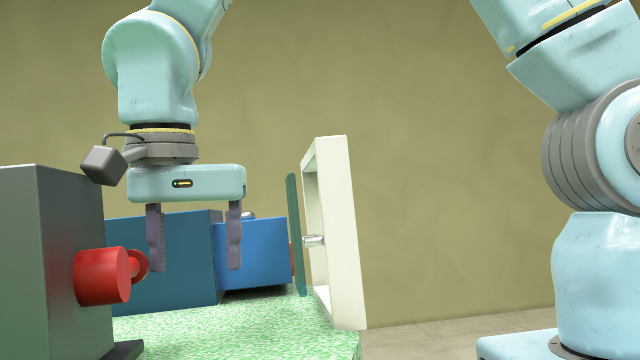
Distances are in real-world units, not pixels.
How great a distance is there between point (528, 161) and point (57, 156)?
11.374 ft

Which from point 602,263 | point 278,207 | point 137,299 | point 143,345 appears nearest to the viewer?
point 602,263

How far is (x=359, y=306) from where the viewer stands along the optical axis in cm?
51.5

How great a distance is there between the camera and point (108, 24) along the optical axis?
4.119 meters

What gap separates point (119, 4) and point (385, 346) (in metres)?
3.040

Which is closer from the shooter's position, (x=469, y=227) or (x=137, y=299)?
(x=137, y=299)

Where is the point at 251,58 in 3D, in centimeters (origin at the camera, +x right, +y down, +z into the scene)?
(-50.6, -89.8, 419.7)

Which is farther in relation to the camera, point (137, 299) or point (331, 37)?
point (331, 37)

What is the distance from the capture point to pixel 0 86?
402.3 centimetres

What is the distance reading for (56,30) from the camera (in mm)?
4083

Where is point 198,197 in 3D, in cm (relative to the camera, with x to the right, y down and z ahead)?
(-11.0, 1.6, 51.5)

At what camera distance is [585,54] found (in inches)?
18.82

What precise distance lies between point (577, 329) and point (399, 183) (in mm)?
3771

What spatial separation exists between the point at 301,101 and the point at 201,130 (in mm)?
762

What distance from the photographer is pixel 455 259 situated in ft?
13.903

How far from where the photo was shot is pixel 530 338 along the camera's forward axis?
568mm

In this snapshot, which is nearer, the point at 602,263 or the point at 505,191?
the point at 602,263

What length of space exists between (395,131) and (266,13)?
1303 mm

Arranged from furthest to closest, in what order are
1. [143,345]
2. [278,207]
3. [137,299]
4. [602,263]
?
[278,207] > [137,299] > [143,345] > [602,263]

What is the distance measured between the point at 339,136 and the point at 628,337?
0.289 meters

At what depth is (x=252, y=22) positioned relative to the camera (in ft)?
13.828

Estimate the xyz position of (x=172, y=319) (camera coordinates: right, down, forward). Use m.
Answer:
(-0.170, 0.161, 0.657)

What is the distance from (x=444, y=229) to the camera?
4245 millimetres
